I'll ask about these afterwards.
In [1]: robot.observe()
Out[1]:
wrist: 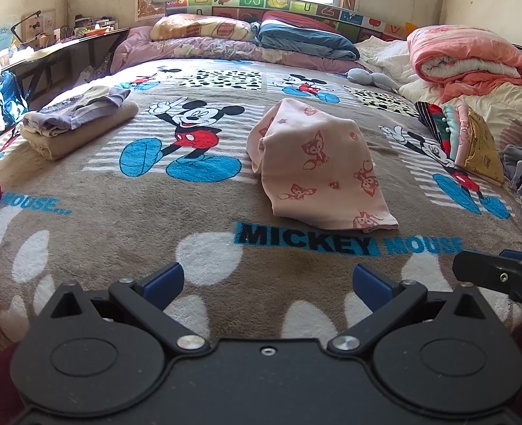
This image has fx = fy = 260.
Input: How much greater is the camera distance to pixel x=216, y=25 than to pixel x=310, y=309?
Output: 93.1 cm
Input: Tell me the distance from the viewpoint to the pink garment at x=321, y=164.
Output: 33.2 cm
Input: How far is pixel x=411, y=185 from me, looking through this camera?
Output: 41.8 cm
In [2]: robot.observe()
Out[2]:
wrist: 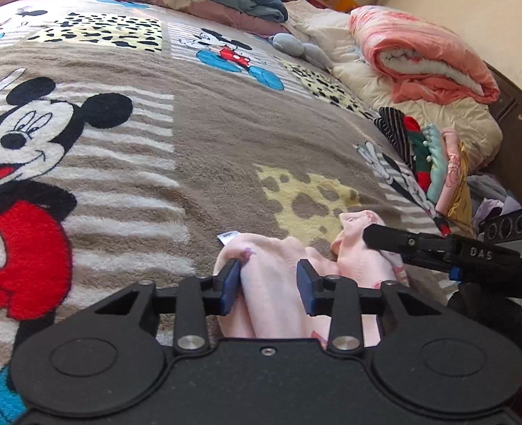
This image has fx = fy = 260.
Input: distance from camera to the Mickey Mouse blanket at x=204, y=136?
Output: 24.9 cm
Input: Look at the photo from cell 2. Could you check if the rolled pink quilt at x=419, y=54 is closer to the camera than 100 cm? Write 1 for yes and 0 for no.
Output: 1
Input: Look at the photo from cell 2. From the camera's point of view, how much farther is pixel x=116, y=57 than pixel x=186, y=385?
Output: 23.9 cm
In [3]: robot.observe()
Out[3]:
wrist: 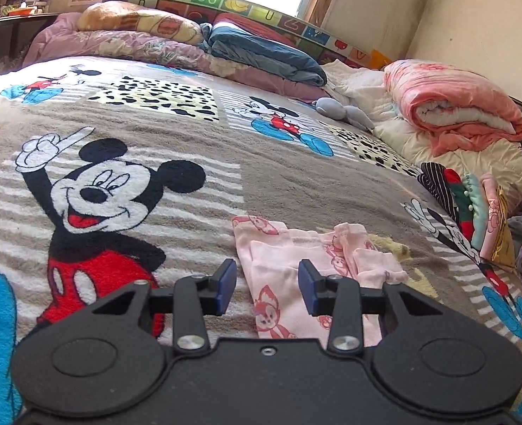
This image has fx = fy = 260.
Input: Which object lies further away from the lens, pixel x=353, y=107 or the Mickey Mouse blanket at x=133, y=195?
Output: pixel x=353, y=107
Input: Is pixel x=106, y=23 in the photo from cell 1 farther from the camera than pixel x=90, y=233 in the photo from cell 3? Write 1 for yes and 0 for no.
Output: 1
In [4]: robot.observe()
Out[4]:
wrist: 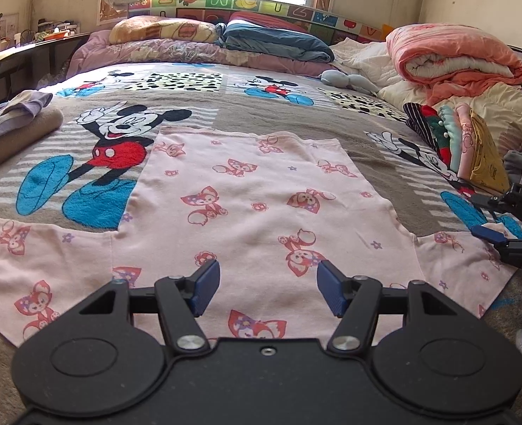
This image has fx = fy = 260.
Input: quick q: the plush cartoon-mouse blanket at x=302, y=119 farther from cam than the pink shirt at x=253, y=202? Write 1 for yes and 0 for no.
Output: 1
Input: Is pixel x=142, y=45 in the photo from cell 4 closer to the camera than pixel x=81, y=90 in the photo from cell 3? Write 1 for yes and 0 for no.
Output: 0
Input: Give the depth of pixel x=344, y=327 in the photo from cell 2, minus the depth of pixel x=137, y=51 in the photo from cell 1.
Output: -109.3 cm
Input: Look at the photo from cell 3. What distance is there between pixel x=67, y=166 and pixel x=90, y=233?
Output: 11.2 cm
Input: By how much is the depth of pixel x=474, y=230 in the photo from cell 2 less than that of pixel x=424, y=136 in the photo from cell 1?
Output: 10.4 cm
